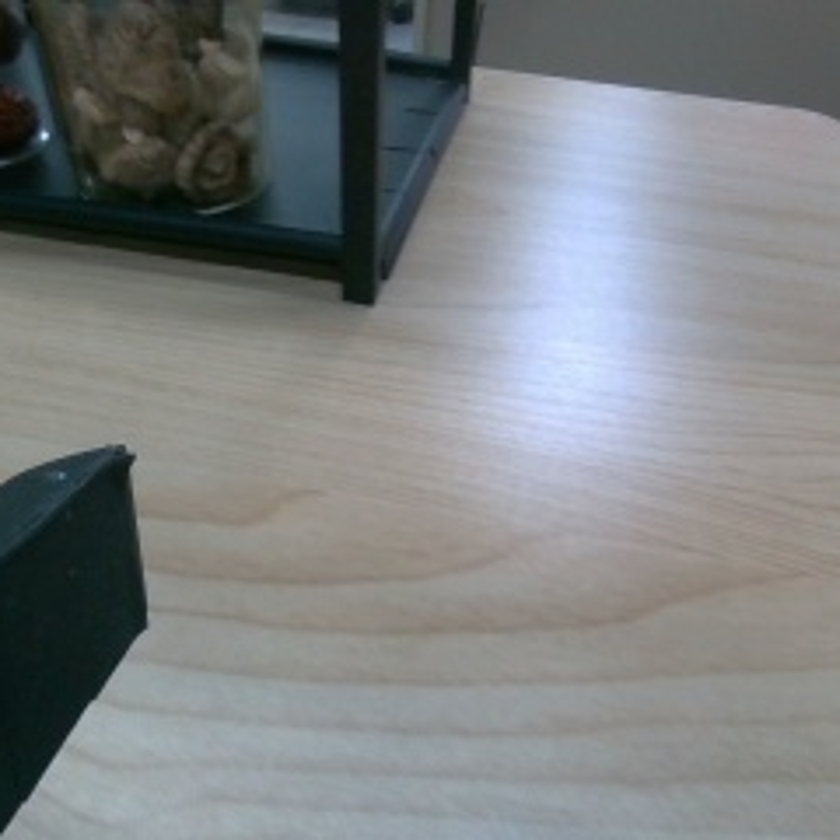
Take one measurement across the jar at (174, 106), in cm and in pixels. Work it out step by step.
Actual span ≈ 5.9 cm
Edges: (61, 106), (260, 106)
Span in the image = 260 - 61 = 199 px
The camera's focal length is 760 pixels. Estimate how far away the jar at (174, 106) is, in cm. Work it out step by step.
Depth = focal length * actual span / span in the image = 760 * 5.9 / 199 = 22.5 cm
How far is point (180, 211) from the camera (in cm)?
23.8
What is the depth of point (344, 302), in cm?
23.0
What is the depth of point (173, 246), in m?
0.246
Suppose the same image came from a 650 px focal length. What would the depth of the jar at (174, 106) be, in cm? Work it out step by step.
Depth = focal length * actual span / span in the image = 650 * 5.9 / 199 = 19.3 cm
